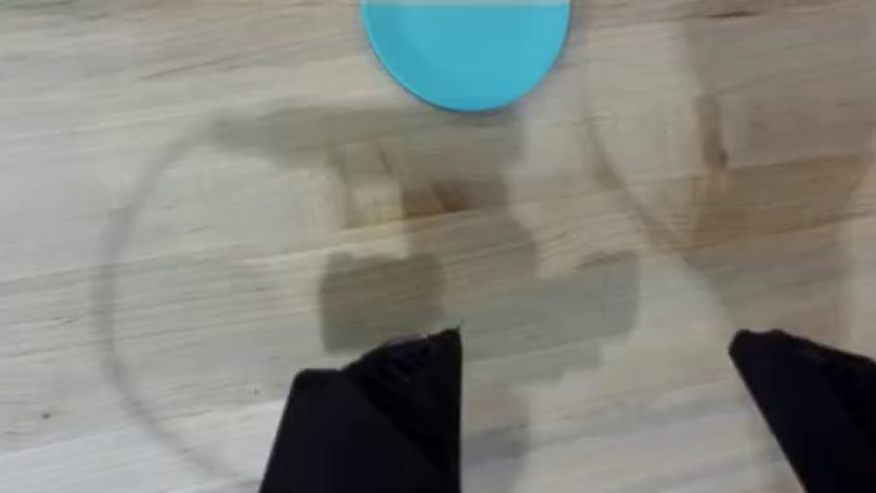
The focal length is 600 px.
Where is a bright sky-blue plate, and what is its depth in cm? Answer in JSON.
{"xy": [465, 46], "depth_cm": 32.8}
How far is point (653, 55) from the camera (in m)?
0.35
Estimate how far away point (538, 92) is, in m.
0.34
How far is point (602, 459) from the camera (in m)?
0.39
